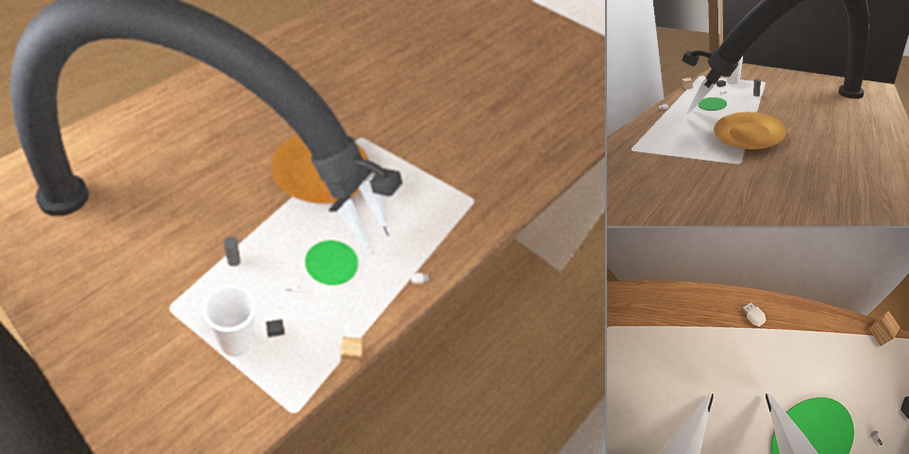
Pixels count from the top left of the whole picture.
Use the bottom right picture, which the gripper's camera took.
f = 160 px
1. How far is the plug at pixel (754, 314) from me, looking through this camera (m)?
I'd say 0.17 m.
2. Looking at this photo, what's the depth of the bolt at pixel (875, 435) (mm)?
About 126 mm from the camera.
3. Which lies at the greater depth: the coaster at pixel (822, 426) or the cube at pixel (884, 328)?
The more distant is the cube.
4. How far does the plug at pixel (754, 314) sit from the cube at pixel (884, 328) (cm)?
Somewhere around 17 cm.
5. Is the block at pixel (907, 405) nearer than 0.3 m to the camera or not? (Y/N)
Y
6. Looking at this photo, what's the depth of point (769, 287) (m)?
Roughly 0.67 m from the viewpoint.
